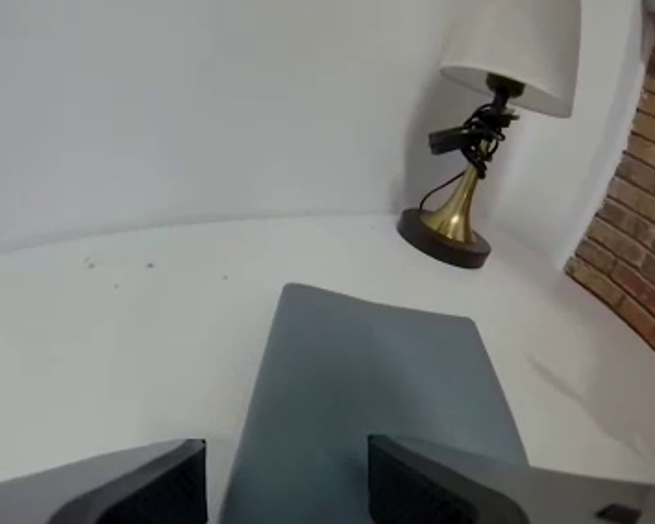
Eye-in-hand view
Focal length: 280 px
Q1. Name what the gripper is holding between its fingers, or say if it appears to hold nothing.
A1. Nothing, it appears empty

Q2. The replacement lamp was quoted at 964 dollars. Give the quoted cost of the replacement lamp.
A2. 964 dollars

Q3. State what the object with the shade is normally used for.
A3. It is used to light up a room or desk.

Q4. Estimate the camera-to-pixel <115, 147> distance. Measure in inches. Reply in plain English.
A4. Roughly 8.4 inches.

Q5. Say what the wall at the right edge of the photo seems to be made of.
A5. Brick

